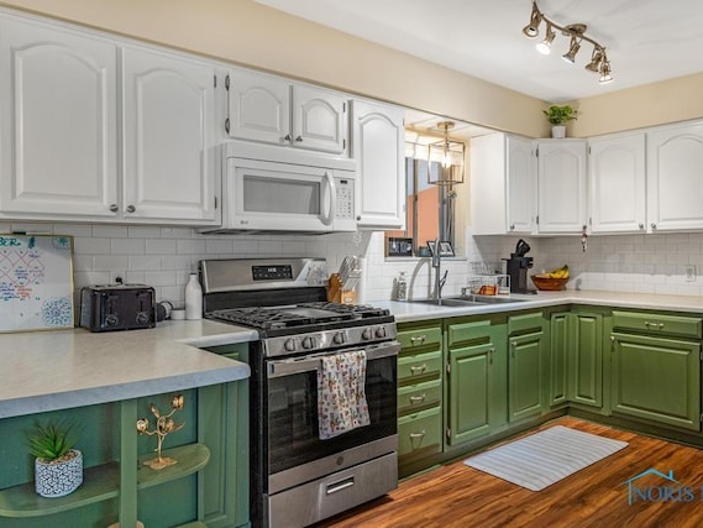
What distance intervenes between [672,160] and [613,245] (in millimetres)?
880

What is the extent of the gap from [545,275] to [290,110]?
2839mm

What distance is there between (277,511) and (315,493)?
0.69 ft

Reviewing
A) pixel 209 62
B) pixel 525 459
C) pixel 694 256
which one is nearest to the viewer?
pixel 209 62

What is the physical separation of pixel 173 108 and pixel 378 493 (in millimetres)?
2136

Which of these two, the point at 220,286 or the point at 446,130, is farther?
the point at 446,130

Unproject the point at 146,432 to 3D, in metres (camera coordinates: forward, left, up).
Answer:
(1.97, 0.73, -0.60)

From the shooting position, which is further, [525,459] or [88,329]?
[525,459]

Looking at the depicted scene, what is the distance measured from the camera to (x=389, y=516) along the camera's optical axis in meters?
2.65

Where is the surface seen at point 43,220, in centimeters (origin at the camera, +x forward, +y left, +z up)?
(227, 126, 18)

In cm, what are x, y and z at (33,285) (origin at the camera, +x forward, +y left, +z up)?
(248, 142, -9)

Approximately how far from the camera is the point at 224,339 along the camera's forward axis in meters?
2.31

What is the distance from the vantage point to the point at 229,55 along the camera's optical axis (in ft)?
9.18

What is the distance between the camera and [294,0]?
2.89 meters

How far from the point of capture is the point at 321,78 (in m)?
3.17

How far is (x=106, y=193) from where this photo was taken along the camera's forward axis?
2.38 m

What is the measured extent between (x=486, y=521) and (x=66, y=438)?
6.15 feet

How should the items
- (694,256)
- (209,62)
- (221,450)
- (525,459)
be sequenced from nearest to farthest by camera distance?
(221,450) → (209,62) → (525,459) → (694,256)

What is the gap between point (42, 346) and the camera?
2120 mm

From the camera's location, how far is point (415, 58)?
369 cm

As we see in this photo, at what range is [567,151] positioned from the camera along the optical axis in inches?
178

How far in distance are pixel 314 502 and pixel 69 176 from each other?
179 centimetres

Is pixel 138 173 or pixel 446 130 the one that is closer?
pixel 138 173
